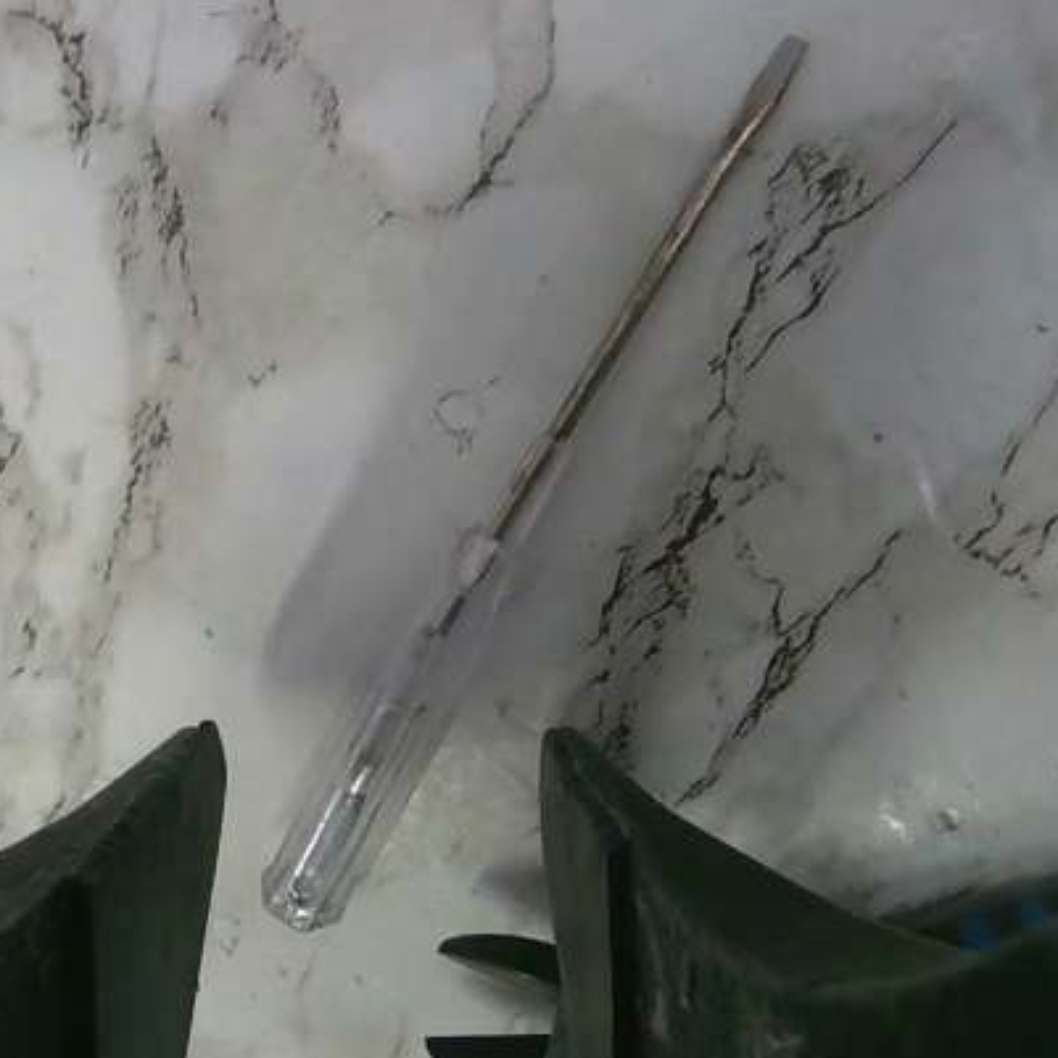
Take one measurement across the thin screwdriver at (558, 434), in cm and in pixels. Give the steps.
True size ~ 14.8 cm
Endpoints: (281, 920), (785, 38)
Size in the image = sqrt((785 - 281)**2 + (920 - 38)**2) = 1016 px
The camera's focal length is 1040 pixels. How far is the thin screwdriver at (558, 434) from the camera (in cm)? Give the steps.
Distance from the camera = focal length * true size / size in the image = 1040 * 14.8 / 1016 = 15.1 cm
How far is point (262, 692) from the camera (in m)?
0.165
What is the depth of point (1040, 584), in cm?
12.5
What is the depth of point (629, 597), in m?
0.141
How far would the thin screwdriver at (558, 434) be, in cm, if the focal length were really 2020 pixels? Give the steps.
Distance from the camera = focal length * true size / size in the image = 2020 * 14.8 / 1016 = 29.4 cm
